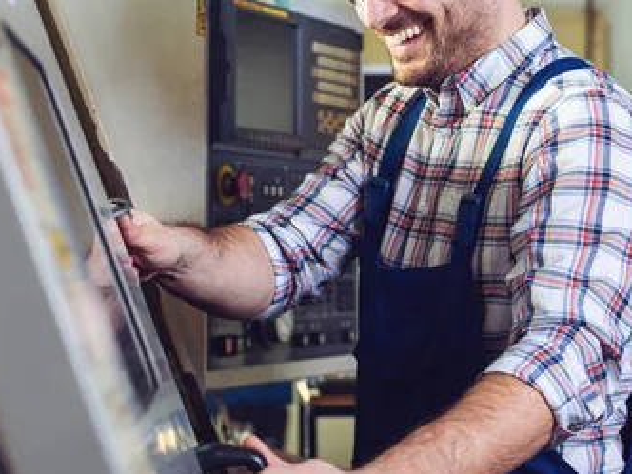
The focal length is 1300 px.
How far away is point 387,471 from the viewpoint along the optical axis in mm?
1042

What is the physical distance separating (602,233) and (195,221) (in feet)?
2.50

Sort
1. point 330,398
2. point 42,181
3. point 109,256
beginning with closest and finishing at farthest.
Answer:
1. point 42,181
2. point 109,256
3. point 330,398

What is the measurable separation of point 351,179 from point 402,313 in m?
0.26

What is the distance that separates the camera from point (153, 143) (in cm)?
195

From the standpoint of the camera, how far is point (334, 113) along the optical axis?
2434 mm

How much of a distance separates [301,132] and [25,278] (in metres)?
1.89

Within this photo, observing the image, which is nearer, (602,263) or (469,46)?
(602,263)

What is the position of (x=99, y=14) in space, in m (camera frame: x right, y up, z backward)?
(-0.32, 0.33, -1.92)

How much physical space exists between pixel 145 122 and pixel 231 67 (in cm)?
19

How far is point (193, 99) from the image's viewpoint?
6.46ft

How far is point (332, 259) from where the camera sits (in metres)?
1.83

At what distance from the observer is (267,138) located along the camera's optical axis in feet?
7.16

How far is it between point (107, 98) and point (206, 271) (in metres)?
0.42

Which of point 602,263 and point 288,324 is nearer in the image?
point 602,263

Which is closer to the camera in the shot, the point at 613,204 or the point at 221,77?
the point at 613,204

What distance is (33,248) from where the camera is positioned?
17.7 inches

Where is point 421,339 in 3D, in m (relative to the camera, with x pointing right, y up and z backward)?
(0.13, -0.13, -1.62)

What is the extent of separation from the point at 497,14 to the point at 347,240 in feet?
1.25

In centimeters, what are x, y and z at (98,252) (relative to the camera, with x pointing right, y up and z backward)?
(-14, -1, -85)

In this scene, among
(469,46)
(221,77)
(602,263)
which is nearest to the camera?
(602,263)

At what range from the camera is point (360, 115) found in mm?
1871

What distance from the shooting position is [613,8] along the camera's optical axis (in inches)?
208
